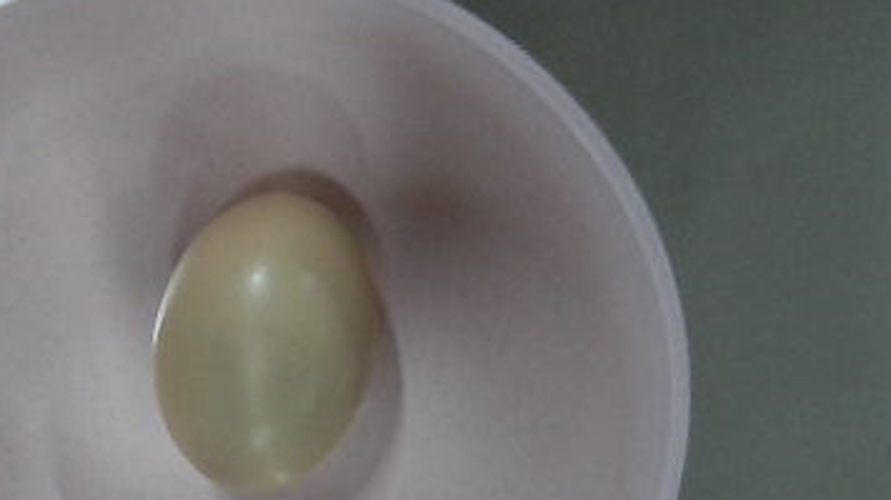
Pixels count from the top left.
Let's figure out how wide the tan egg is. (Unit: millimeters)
40 millimeters
